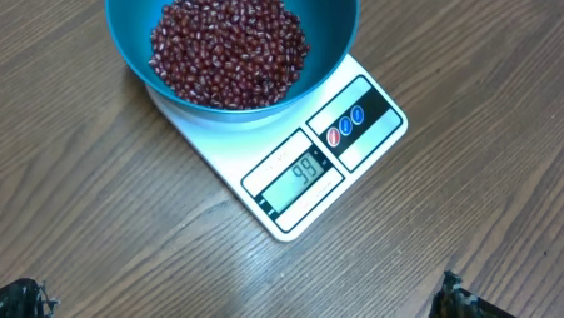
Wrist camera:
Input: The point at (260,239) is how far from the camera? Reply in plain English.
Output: The point at (260,239) sits about 326 millimetres away.
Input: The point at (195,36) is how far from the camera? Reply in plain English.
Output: The point at (195,36) sits about 305 millimetres away.
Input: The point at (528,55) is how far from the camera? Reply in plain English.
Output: The point at (528,55) sits about 406 millimetres away.
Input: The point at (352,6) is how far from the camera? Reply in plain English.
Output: The point at (352,6) sits about 280 millimetres away.
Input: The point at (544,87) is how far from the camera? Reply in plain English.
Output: The point at (544,87) sits about 399 millimetres away.
